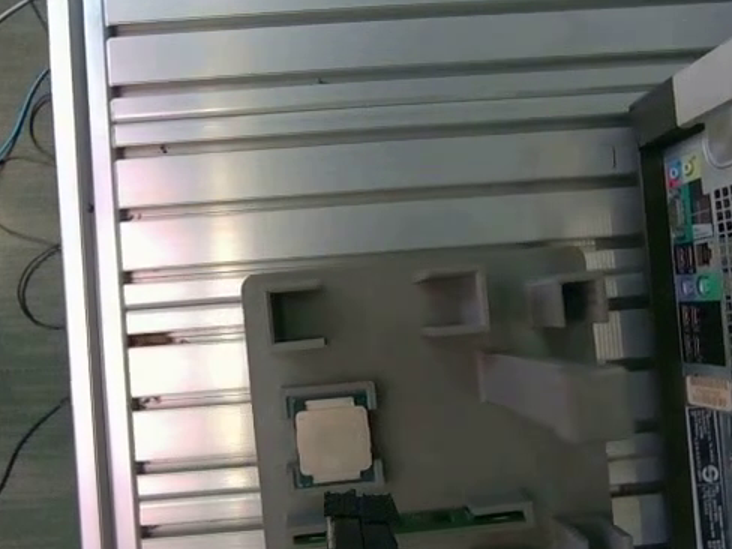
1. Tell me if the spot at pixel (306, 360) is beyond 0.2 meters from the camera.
yes
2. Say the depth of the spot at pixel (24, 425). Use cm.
Close to 112.2 centimeters.
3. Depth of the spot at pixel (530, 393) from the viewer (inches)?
Somewhere near 11.3 inches.
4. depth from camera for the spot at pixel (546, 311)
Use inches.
That's 14.0 inches.
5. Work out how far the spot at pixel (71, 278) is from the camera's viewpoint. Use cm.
It's 35.8 centimeters away.
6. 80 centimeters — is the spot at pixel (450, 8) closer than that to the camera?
yes
